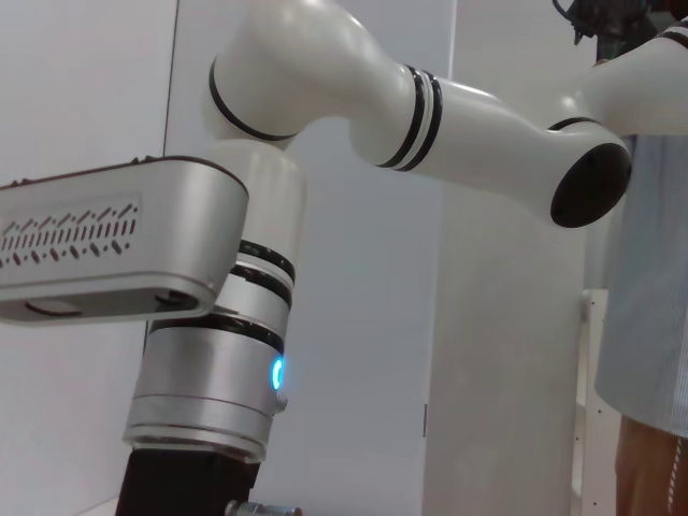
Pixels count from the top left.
the spot at (507, 30) depth estimate:
1.9m
the spot at (417, 67) vs the spot at (569, 240) closest:
The spot at (417, 67)
depth of the spot at (303, 431):
0.9m
the spot at (532, 345) → the spot at (303, 431) length:
1.2m
viewer distance to the spot at (532, 345):
1.9m
the spot at (491, 224) ↔ the spot at (593, 450) distance:
0.7m
viewer distance to the spot at (491, 224):
1.9m
